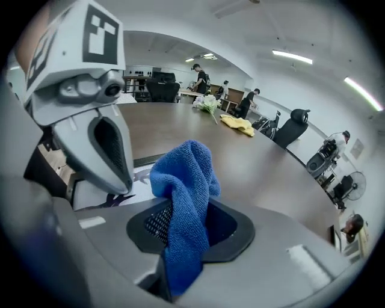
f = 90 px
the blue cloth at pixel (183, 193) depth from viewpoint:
7.5 cm.
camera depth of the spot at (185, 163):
9.3 cm.
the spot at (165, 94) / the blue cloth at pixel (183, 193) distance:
158.4 cm.
